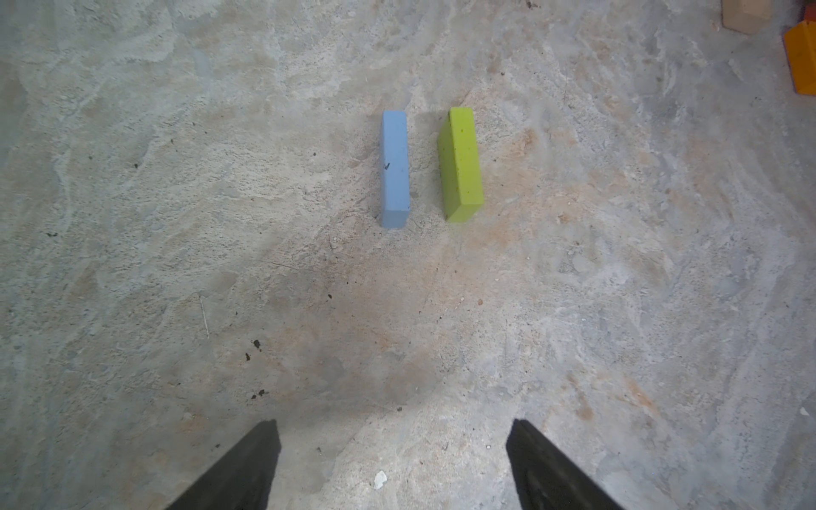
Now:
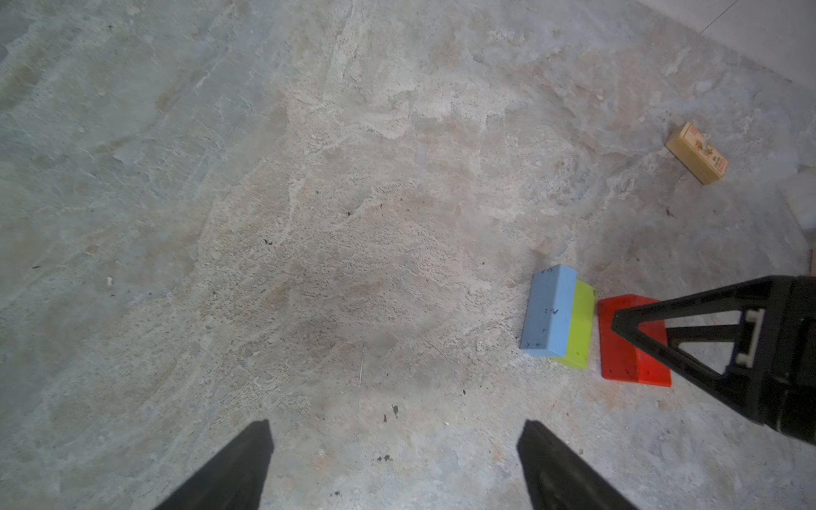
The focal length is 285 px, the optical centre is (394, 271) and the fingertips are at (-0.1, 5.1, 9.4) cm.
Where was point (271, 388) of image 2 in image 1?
[110, 378]
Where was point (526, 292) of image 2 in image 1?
[375, 164]
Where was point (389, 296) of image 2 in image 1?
[213, 234]
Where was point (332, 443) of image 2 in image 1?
[196, 403]
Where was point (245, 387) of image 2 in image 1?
[80, 388]
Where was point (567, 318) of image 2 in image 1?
[406, 167]
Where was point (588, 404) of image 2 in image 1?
[478, 252]
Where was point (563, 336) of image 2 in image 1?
[403, 188]
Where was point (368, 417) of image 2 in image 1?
[228, 362]
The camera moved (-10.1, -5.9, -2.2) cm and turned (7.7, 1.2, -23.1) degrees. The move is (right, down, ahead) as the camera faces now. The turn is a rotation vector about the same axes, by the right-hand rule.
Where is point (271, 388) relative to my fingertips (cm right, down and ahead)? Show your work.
Match in image 1: (110, 378)
Lens distortion: small
Corrected for the turn = (110, 378) rotated by (-7.7, -1.2, 23.1) degrees = (60, 294)
Disparity in x = 60 - 271 = -211 px
Pixels from centre = 60 - 394 = -334 px
Depth = (focal length * move right - pixels from centre * move ahead) / disparity = (285 * (-10.1) - (-334) * (-2.2)) / (-211) = (-2878.5 - 734.8) / (-211) = -3613.3 / (-211) = 17.1 cm
Right of the camera ≈ -7.4 cm
Down from the camera ≈ 6.6 cm
From the fingertips = (right, down, depth) - fingertips = (-7.4, 6.6, 17.1) - (-0.1, 5.1, 9.4) = (-7.3, 1.5, 7.7) cm
Would closing now pinch that exact spot? no
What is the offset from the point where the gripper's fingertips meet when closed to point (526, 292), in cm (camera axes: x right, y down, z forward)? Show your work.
Match in image 1: (375, 164)
Lens distortion: small
Corrected for the turn = (375, 164) rotated by (-7.7, -1.2, 23.1) degrees = (404, 205)
Disparity in x = 404 - 526 = -122 px
Pixels from centre = 404 - 394 = 10 px
Depth = (focal length * move right - pixels from centre * move ahead) / disparity = (285 * (-10.1) - 10 * (-2.2)) / (-122) = (-2878.5 - (-22)) / (-122) = -2856.5 / (-122) = 23.4 cm
Right of the camera = (x - centre x) * depth / focal length = (526 - 394) * 23.4 / 285 = 10.8 cm
Down from the camera = (y - centre y) * depth / focal length = (292 - 271) * 23.4 / 285 = 1.7 cm
From the fingertips = (right, down, depth) - fingertips = (10.8, 1.7, 23.4) - (-0.1, 5.1, 9.4) = (10.9, -3.4, 14.0) cm
Would closing now pinch that exact spot? no
